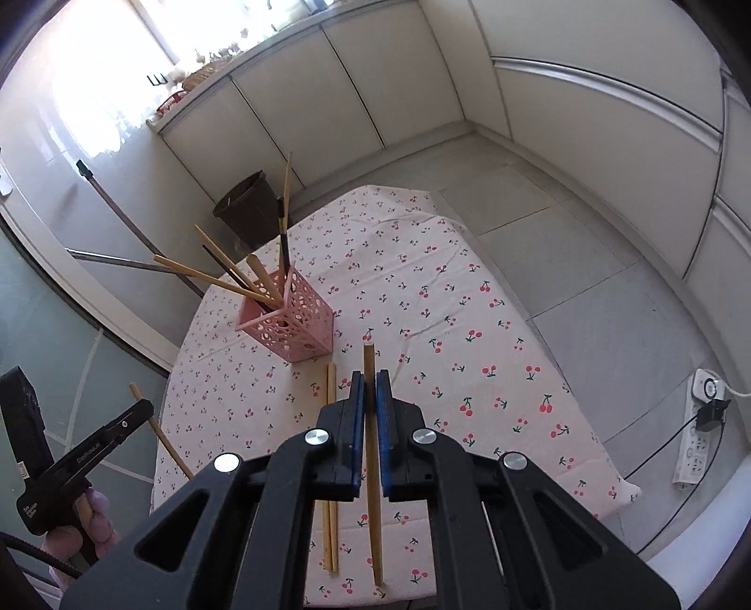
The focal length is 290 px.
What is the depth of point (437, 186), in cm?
94.7
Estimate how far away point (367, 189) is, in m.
0.554
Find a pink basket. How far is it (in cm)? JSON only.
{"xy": [298, 331], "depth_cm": 31.8}
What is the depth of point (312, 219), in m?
0.582
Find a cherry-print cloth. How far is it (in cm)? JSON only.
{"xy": [400, 278], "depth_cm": 38.3}
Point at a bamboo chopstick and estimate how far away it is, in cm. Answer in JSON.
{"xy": [371, 492], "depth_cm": 10.9}
